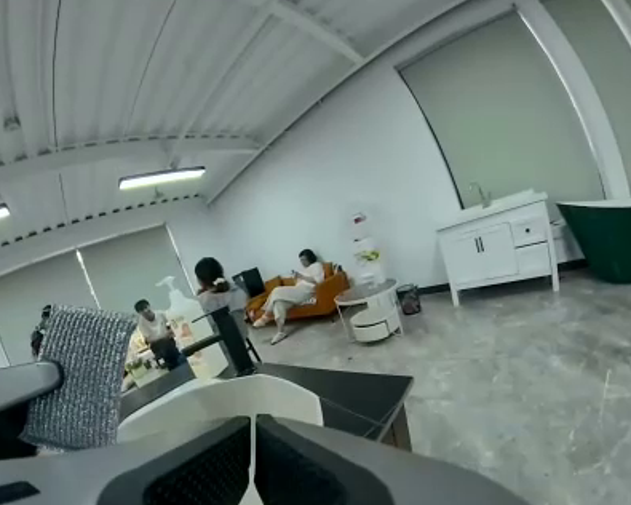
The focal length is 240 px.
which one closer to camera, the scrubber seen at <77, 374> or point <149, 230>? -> The scrubber seen at <77, 374>
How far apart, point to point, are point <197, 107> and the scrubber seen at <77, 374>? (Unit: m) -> 3.01 metres
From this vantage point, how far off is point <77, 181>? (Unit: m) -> 2.10 metres
